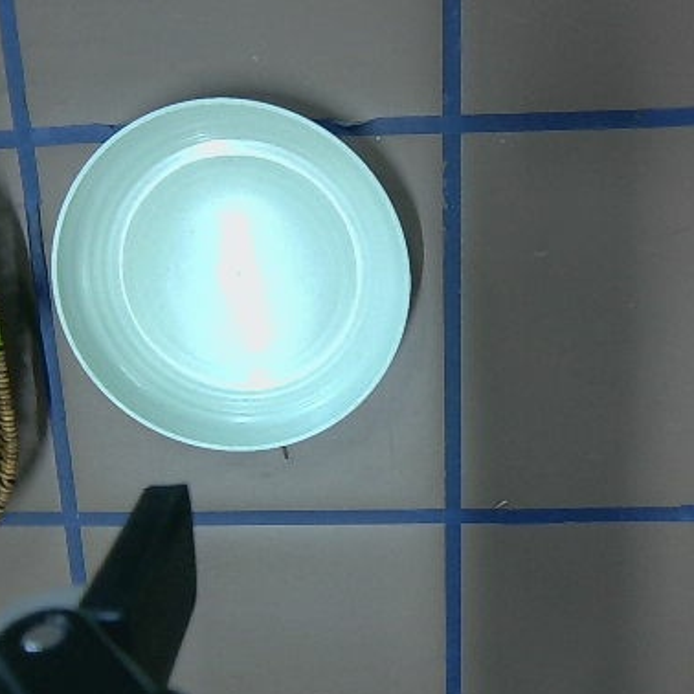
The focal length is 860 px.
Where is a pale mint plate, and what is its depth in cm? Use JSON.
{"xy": [232, 261], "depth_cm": 48.3}
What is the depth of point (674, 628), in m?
0.54
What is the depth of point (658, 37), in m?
0.45
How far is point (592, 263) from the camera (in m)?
0.48
